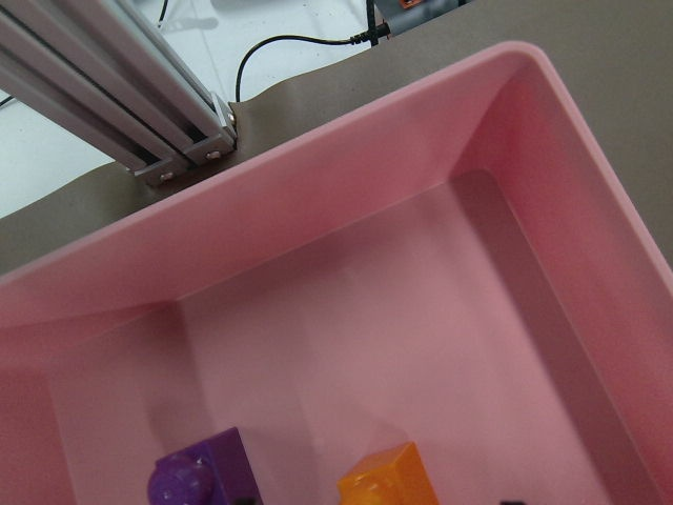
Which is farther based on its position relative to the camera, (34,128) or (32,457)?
(34,128)

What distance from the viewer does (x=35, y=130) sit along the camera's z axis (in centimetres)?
48.9

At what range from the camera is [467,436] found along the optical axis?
256 mm

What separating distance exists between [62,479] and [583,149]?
0.326m

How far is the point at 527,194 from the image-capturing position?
0.825 feet

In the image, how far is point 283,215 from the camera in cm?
25.0

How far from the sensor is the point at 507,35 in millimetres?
300

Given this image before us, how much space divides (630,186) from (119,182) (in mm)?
315

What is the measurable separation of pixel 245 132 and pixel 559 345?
22.6cm

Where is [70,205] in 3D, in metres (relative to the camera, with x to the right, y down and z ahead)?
(-0.183, -0.031, 0.333)

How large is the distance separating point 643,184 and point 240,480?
0.270 meters

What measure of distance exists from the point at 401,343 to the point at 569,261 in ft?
0.318

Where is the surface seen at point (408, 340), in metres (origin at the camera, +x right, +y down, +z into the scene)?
(0.040, 0.050, 0.272)

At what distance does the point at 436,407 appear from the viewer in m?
0.262

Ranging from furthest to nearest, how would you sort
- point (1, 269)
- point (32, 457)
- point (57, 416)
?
point (1, 269) → point (57, 416) → point (32, 457)

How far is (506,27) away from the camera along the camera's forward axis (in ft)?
0.988

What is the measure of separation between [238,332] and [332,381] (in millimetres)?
64

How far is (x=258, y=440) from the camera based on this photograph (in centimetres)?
27.6

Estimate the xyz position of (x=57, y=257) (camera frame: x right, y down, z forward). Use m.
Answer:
(-0.122, 0.003, 0.211)

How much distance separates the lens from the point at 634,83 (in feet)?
0.915

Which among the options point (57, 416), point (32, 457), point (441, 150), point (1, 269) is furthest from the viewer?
point (1, 269)

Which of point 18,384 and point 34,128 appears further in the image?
point 34,128

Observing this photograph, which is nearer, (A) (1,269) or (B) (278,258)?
(B) (278,258)
